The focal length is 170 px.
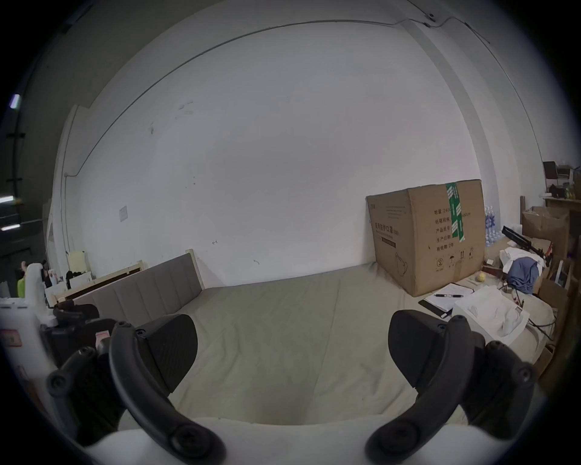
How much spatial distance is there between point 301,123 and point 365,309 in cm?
129.5

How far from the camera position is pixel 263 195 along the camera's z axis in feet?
4.160

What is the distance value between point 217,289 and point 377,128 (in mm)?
1852

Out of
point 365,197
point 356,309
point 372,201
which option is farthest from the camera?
point 365,197

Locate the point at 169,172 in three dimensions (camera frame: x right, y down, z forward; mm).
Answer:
(-1180, -590, 1349)

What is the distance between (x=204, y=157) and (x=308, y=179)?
3.006ft

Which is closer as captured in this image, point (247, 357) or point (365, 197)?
point (247, 357)

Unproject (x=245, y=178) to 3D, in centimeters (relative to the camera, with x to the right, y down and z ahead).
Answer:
(-34.7, -42.2, 126.7)

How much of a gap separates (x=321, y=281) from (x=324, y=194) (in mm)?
611

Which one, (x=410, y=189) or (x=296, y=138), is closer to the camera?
(x=410, y=189)

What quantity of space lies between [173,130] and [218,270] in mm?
1478

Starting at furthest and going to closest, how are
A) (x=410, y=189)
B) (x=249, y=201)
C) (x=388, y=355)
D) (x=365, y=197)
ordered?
(x=249, y=201), (x=365, y=197), (x=410, y=189), (x=388, y=355)

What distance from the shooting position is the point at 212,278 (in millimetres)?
1419

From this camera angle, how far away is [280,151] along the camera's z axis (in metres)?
1.207

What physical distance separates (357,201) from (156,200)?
1874 mm

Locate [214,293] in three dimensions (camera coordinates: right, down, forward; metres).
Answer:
(-0.609, 0.488, 1.251)

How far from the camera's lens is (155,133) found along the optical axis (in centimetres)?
131.8

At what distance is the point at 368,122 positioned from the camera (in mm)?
1083

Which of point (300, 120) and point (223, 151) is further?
point (223, 151)

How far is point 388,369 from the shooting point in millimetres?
334

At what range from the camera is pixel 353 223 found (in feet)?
3.989

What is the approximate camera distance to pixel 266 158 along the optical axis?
122.8cm

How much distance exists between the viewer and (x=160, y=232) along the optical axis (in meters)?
1.441
